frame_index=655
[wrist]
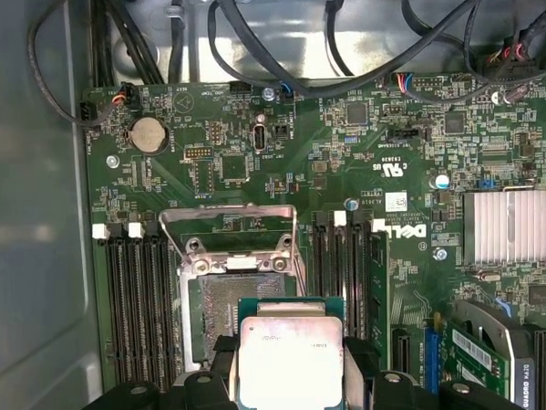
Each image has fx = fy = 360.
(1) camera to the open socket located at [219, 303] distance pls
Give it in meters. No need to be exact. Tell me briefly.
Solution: Roughly 0.22 m.
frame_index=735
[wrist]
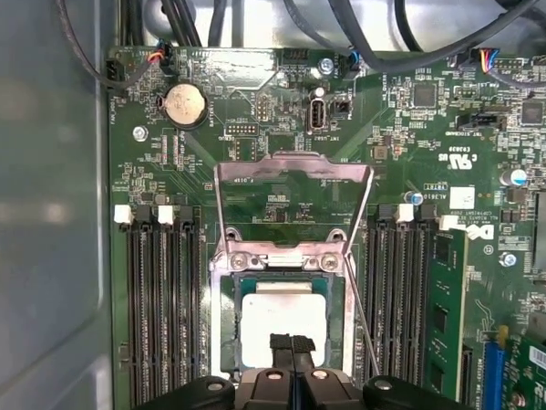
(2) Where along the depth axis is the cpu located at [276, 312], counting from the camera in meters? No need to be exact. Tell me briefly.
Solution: 0.18 m, roughly.
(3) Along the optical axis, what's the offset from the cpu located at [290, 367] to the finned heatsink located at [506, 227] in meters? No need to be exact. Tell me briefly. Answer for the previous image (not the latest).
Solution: by 0.07 m
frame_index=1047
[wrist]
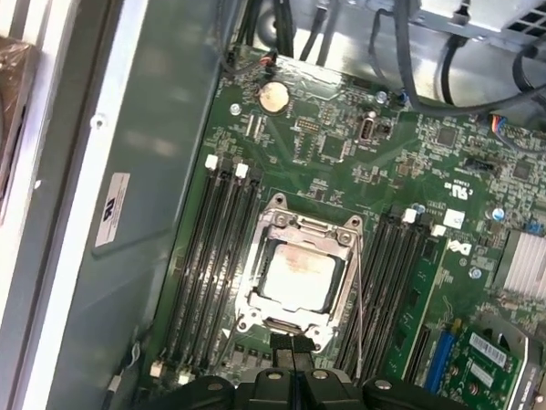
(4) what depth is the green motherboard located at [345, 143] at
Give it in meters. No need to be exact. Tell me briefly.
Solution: Around 0.26 m.
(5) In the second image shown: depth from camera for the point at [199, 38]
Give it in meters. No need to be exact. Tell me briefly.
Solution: 0.20 m, roughly.
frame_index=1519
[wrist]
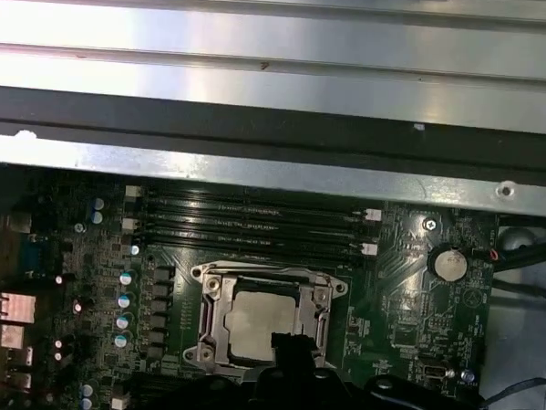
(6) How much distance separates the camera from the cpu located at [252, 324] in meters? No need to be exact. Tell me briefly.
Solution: About 0.23 m.
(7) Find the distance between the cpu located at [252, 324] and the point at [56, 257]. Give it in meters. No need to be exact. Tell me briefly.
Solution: About 0.14 m, straight-line.
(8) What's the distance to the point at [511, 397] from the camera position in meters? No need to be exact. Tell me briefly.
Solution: Looks like 0.25 m.
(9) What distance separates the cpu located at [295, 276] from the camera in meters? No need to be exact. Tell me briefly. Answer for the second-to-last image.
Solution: Looks like 0.25 m.
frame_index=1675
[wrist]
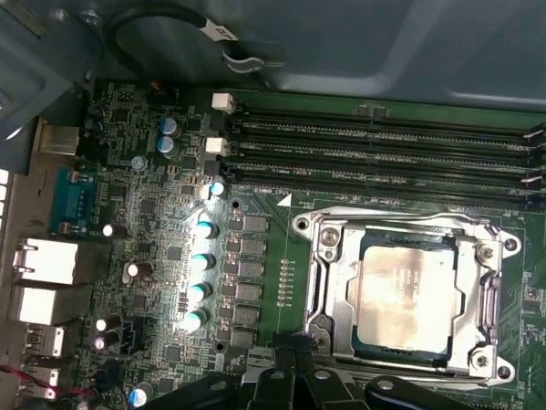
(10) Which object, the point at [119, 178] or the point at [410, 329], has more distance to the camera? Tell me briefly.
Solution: The farther one is the point at [119, 178].
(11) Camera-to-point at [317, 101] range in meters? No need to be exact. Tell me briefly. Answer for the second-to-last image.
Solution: Around 0.26 m.
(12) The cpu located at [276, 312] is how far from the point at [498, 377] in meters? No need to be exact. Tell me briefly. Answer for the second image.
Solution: The distance is about 0.12 m.
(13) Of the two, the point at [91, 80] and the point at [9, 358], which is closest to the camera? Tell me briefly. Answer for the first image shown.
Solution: Closer: the point at [9, 358]
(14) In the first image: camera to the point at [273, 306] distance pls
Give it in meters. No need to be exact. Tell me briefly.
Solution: Looks like 0.15 m.
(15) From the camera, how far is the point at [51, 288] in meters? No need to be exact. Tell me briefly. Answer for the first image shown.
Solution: It's 0.18 m away.
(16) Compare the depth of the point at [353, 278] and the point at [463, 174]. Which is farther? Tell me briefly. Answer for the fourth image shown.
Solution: The point at [353, 278] is further away.
